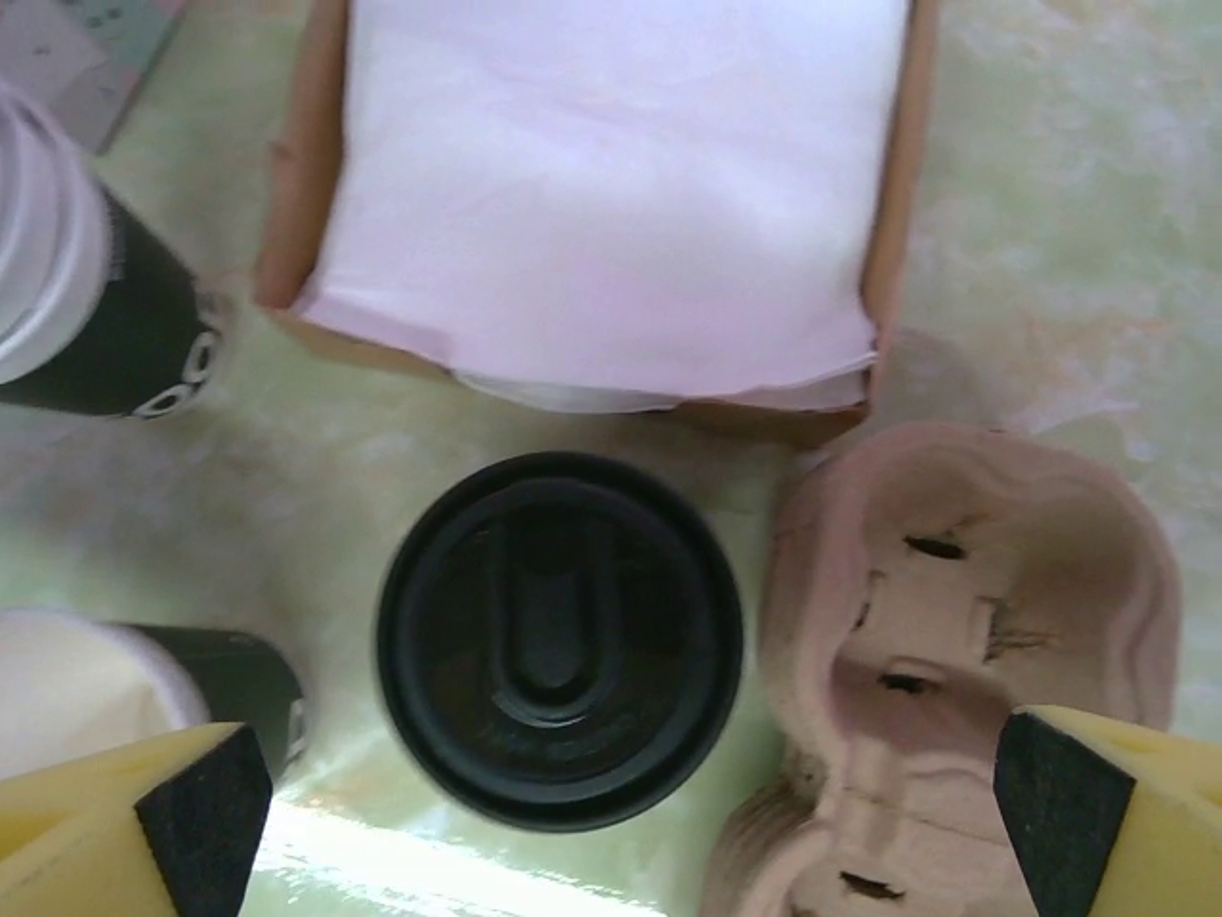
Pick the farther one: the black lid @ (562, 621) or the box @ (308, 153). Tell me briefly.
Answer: The box.
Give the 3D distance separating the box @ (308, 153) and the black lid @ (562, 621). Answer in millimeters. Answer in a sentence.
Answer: It comes to 195 mm.
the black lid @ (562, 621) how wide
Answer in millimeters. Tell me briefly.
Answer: Something like 89 mm.
